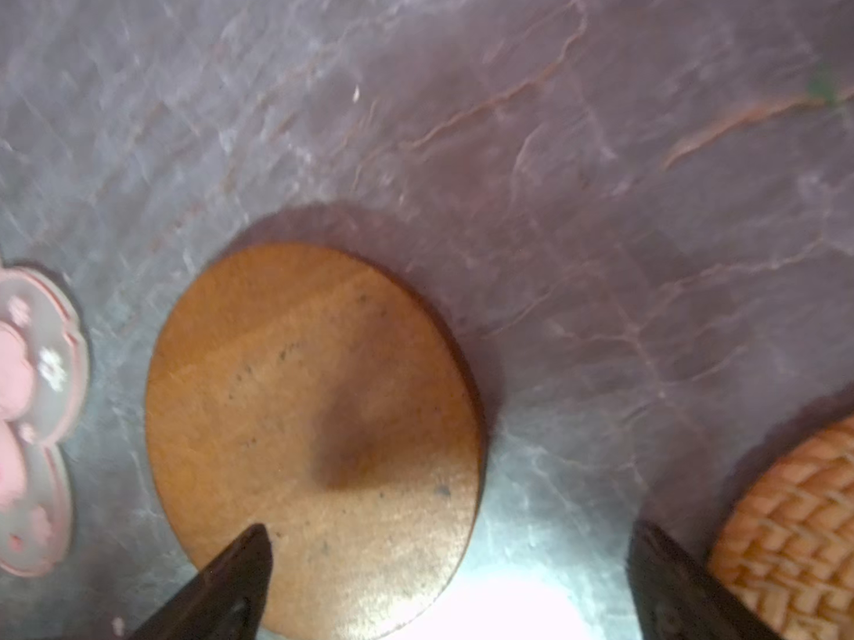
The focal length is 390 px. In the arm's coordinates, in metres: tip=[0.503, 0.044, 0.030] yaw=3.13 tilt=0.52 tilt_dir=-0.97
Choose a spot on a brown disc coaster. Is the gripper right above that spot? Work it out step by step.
Brown disc coaster: pixel (313, 429)
Where the gripper would land: (452, 541)
Gap right in the image: about -0.039 m
Gap up in the image: about 0.025 m
Image right, in the arm's axes = (cos(yaw), sin(yaw)) = (cos(3.13), sin(3.13)) = (-1.000, 0.012)
Image up, in the arm's axes = (-sin(yaw), cos(yaw)) = (-0.012, -1.000)
Move = gap right * image right + gap up * image up = -0.039 * (-1.000, 0.012) + 0.025 * (-0.012, -1.000) = (0.039, -0.025) m
New position = tip + move = (0.503, 0.044) + (0.039, -0.025) = (0.542, 0.019) m
Length of the move = sqrt(0.039^2 + (-0.025)^2) = 0.046 m
Lined up (within 0.02 m)? 0.046 >= 0.02, so no
